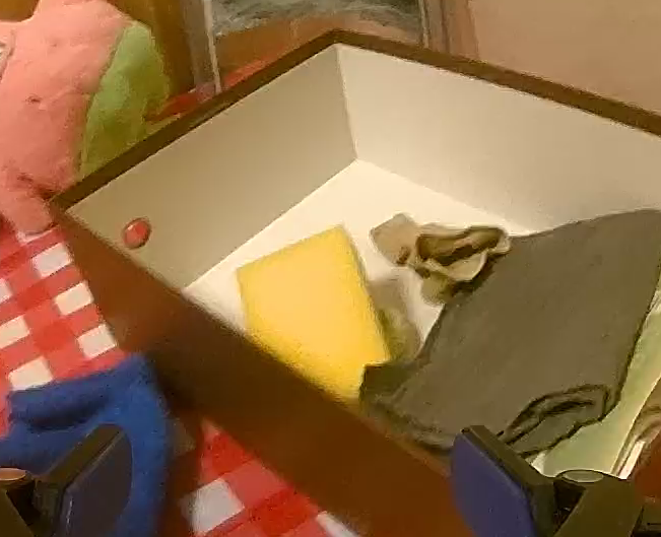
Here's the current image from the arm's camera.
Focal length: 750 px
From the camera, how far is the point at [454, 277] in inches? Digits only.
17.1

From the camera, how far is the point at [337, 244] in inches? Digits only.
16.8

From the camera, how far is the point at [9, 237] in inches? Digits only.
23.7

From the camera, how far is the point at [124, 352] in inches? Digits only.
18.9

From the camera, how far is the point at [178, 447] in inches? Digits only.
16.3

